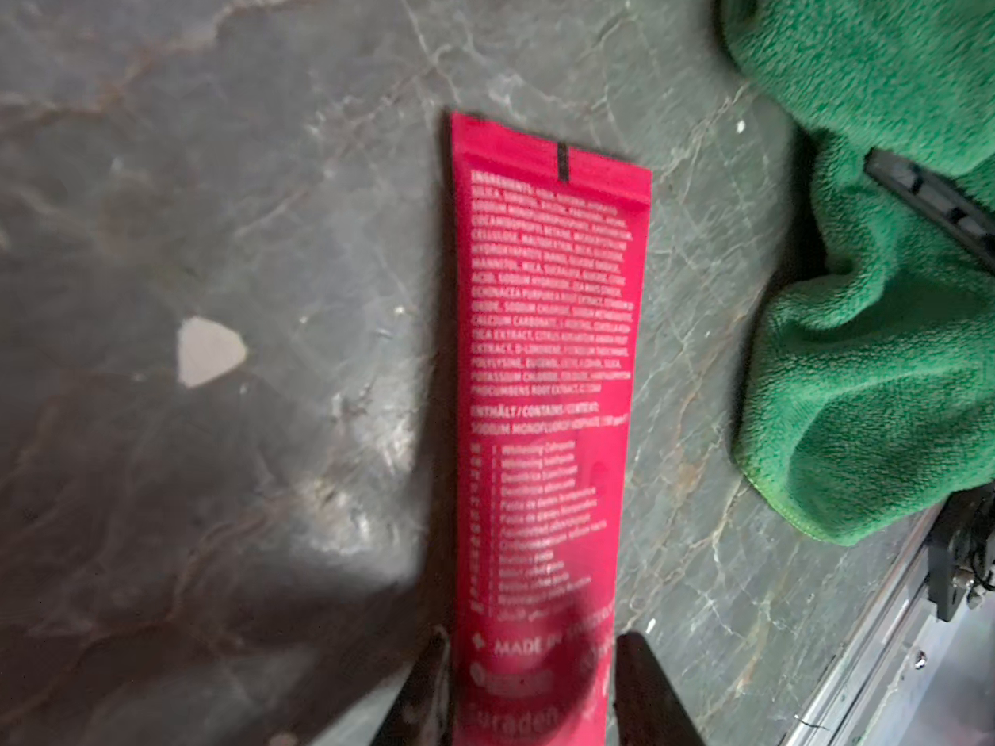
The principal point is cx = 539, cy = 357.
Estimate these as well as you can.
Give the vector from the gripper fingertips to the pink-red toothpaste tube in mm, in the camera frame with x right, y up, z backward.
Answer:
(2, 76, 2)
